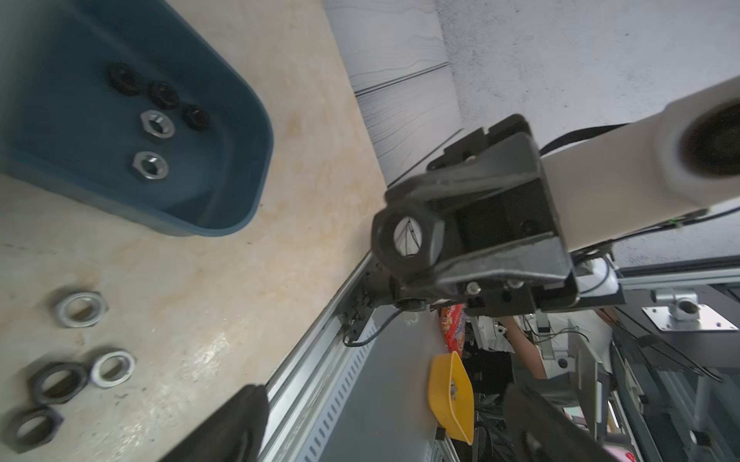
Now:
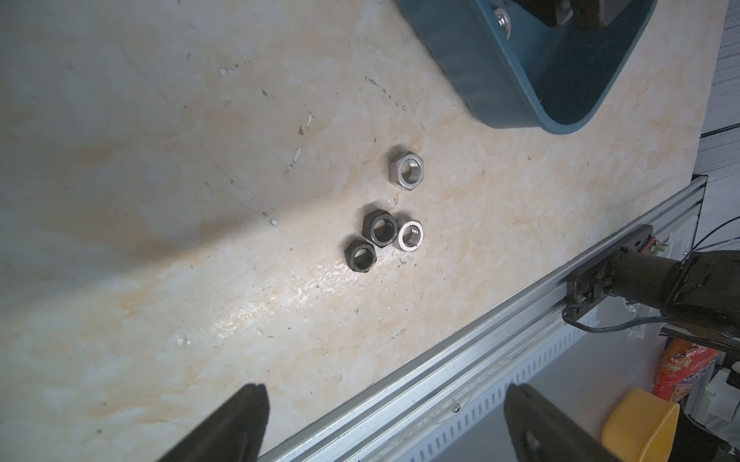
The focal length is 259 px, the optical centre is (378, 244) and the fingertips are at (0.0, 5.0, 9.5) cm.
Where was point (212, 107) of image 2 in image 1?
out of view
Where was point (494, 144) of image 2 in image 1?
[203, 245]
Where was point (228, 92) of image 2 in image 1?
out of view
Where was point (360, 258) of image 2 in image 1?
[35, 431]
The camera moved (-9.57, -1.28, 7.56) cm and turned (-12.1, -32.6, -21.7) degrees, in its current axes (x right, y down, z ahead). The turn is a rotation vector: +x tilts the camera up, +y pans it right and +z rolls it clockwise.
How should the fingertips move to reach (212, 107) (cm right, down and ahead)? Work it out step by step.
Match in image 1: out of view, so can't triangulate
Depth ≈ 13.9 cm
Right of the camera ≈ -9.0 cm
Down from the camera ≈ -6.9 cm
Offset = (right, down, depth) - fingertips = (-9.0, -6.9, 13.9) - (0.0, 5.0, 9.5) = (-9.0, -11.9, 4.4) cm
Is that point where the fingertips would close? no
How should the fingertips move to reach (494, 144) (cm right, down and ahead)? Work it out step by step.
Match in image 1: (203, 245)
Lens distortion: small
With the camera's turn undone = (203, 245) rotated by (12.1, 32.6, 21.7) degrees = (386, 163)
Shift in x = 386 - 494 = -108 px
Pixels from centre = 386 - 378 = 8 px
Depth = (focal length × move right - pixels from centre × move ahead) / shift = (259 × (-9.57) - 8 × 7.56) / (-108) = (-2478.63 - 60.48) / (-108) = -2539.11 / (-108) = 23.5 cm
Right of the camera ≈ 10.5 cm
Down from the camera ≈ -8.5 cm
Offset = (right, down, depth) - fingertips = (10.5, -8.5, 23.5) - (0.0, 5.0, 9.5) = (10.5, -13.5, 14.0) cm
Is that point where the fingertips would close? no
